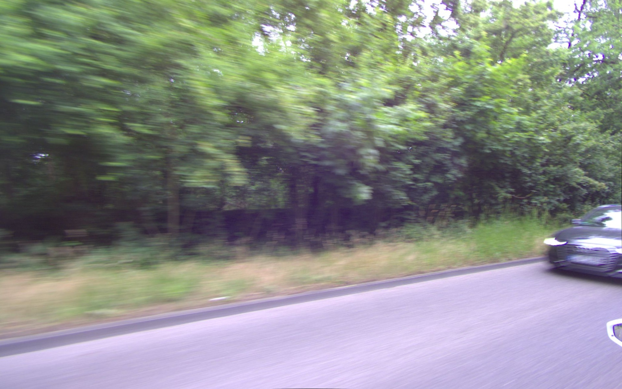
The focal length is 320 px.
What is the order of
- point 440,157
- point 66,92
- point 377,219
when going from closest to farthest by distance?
point 66,92, point 440,157, point 377,219

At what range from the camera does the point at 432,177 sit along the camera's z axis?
30.7 feet

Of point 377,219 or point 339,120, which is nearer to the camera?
point 339,120

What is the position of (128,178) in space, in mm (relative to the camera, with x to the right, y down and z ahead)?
(-3272, -310, 5632)

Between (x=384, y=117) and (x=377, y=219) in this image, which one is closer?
(x=384, y=117)

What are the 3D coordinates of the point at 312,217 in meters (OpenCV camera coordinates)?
(-0.02, 0.52, 8.29)

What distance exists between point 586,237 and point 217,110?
25.9ft

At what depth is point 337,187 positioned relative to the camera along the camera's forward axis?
7579 mm

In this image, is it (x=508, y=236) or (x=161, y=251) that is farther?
(x=508, y=236)

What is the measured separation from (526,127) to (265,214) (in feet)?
28.7

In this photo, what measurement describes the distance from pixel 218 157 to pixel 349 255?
3321 millimetres

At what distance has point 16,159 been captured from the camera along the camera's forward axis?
18.3ft

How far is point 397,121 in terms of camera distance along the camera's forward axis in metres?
6.41

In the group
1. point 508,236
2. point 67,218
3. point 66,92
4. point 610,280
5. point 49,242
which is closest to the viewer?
point 66,92

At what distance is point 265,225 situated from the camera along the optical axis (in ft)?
29.0

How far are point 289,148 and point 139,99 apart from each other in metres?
2.78

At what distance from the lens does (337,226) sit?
31.3ft

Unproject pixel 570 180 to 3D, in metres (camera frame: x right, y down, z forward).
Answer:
(10.65, -0.67, 13.20)

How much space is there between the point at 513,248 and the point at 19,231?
10976 millimetres

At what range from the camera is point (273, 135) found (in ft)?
22.0

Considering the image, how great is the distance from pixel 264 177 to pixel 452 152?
562 centimetres

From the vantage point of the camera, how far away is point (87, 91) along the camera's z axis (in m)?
4.62

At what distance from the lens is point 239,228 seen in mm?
7997
